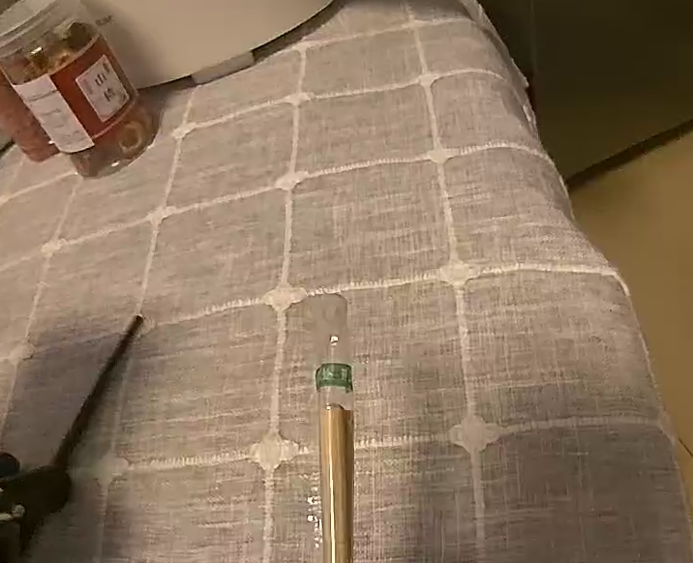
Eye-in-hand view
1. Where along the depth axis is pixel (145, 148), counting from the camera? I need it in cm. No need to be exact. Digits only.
35
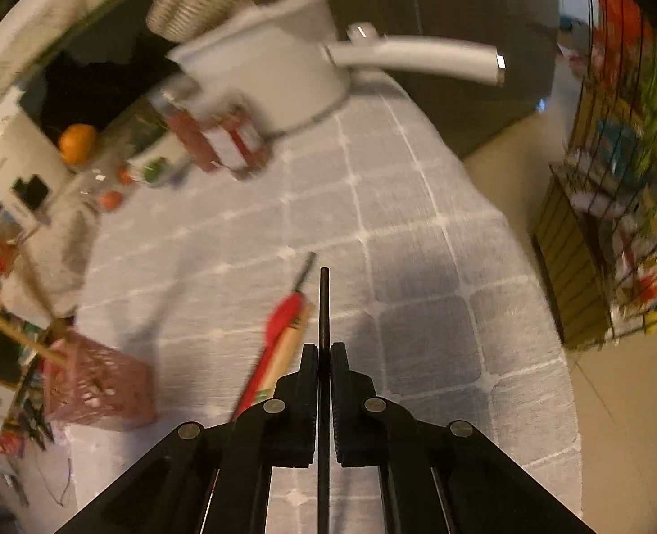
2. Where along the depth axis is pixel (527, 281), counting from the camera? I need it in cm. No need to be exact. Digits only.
18
